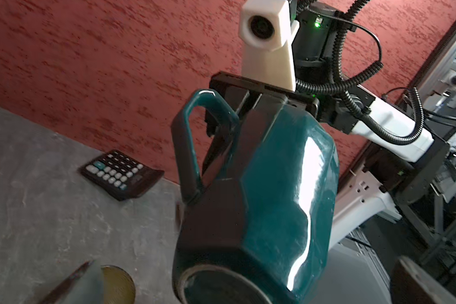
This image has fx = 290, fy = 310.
### To bring the black calculator into the middle of the view after focusing on the teal mug, should I tell the operator to pan left or right?
[a] left
[b] right
[a] left

### If air were blown at the black calculator from the outside inward toward the photo's middle, which way would the black calculator be pushed, right or left?
[a] right
[b] left
[a] right

### Would `dist(the black calculator) > dist(the teal mug)` evaluate to true, with dist measured from the camera?
[a] yes
[b] no
[a] yes

### Suppose a radar at the camera lens pinged once. Would the echo off the black calculator arrive after the echo off the teal mug?
[a] no
[b] yes
[b] yes

